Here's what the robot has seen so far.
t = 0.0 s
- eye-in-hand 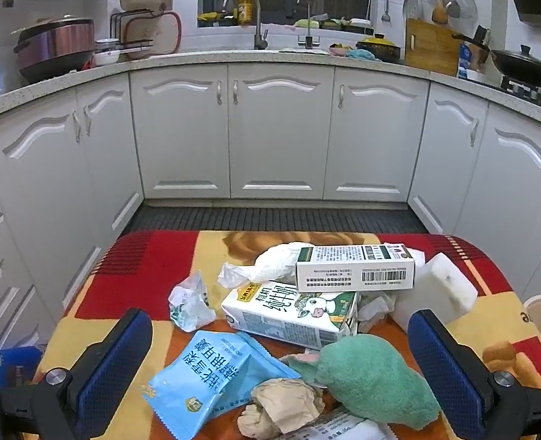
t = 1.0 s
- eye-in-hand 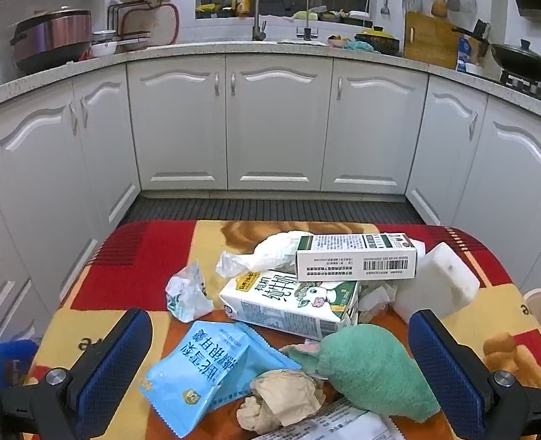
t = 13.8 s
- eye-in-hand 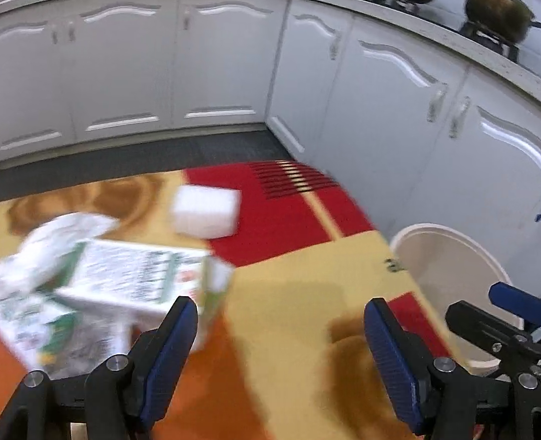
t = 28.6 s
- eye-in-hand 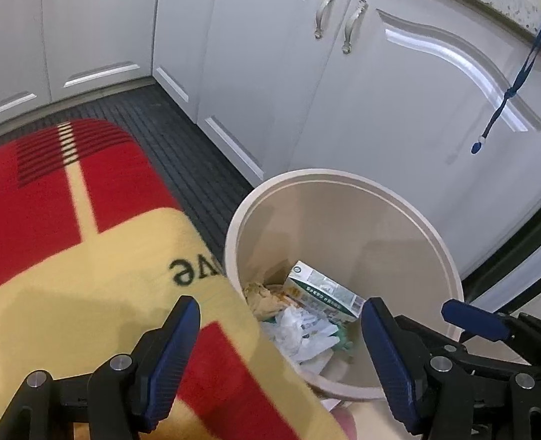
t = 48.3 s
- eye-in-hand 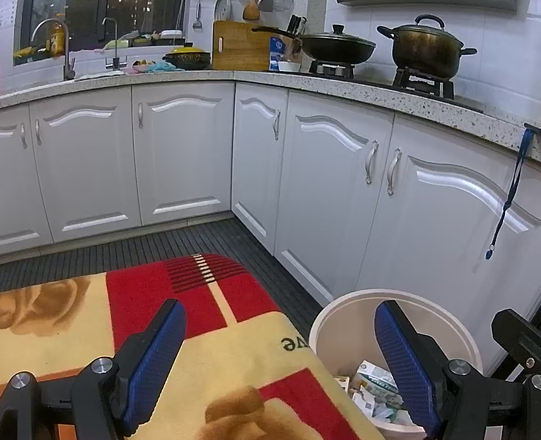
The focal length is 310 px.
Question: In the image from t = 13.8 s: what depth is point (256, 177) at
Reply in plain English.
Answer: Depth: 366 millimeters.

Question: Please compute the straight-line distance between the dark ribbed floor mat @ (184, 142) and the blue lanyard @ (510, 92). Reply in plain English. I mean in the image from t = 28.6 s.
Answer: I get 968 millimeters.

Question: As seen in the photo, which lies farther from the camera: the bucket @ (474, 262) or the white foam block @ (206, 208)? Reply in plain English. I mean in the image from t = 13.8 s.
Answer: The bucket lies farther out.

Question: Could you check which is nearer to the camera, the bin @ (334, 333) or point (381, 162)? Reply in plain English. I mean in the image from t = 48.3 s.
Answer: The bin @ (334, 333) is the nearer one.

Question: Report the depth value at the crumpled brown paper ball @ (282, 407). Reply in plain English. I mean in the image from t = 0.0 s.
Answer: Maybe 180 millimeters.

